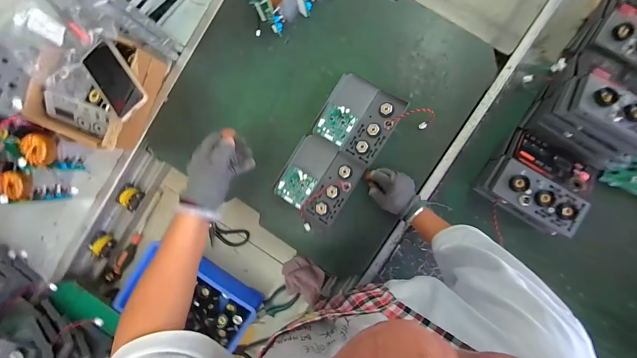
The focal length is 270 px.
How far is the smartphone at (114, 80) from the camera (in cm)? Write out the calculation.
Opposite edges: (94, 47), (136, 110)
Real size across the line of sight ≈ 14.7 cm
Size in the image = √((136 - 94)² + (110 - 47)²) = 76 px
Distance from the camera = focal length · real size / size in the image = 270 · 14.7 / 76 = 52.2 cm
